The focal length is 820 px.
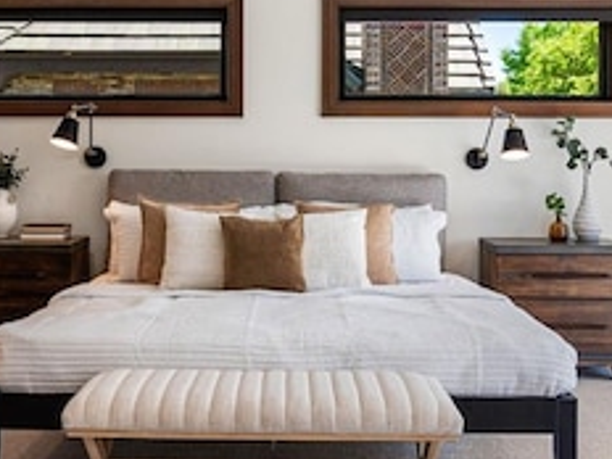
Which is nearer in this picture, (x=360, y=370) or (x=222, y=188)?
(x=360, y=370)

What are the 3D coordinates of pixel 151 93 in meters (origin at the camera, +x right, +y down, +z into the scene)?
(-0.97, -0.86, 5.04)

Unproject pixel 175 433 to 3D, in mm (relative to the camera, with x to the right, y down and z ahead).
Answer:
(-390, 600, 2438)

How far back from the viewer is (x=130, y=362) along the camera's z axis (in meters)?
2.89

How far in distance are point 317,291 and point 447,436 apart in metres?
1.62

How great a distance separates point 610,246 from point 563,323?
50 centimetres

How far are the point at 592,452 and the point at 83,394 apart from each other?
2095 mm

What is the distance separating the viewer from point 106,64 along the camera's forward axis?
5.04 metres

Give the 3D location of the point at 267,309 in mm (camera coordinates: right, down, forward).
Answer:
(-165, 328, 3420)

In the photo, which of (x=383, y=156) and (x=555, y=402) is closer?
(x=555, y=402)

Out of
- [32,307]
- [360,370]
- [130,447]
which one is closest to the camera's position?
[360,370]

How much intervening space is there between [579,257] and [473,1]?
164 cm

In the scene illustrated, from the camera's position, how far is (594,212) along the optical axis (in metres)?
4.93

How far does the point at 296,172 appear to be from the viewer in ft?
16.1

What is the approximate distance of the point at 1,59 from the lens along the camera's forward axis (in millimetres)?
5038

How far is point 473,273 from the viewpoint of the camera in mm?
5042

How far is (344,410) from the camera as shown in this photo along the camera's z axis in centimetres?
246

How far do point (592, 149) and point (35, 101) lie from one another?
3.42 meters

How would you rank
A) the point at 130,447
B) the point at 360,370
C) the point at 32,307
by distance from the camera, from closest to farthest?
1. the point at 360,370
2. the point at 130,447
3. the point at 32,307

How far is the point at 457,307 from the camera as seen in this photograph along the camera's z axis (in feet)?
11.6

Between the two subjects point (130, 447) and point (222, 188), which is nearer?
point (130, 447)

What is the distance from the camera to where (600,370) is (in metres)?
4.80

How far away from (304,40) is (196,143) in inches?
35.9
